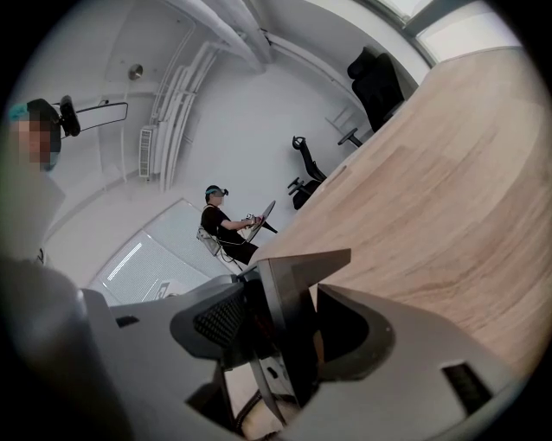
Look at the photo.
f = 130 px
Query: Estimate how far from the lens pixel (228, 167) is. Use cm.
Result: Pixel (228, 167) appears at a camera distance of 218.6 centimeters.
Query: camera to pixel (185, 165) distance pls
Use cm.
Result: Seen from the camera, pixel (185, 165) lies at a depth of 231.8 centimeters.
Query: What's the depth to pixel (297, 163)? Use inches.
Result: Looking through the camera, pixel (297, 163) is about 77.1 inches away.
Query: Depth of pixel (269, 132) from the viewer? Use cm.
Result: The estimated depth of pixel (269, 132) from the camera is 178.6 centimeters.
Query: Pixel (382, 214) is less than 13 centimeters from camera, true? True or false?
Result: False
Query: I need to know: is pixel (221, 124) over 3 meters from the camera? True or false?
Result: False
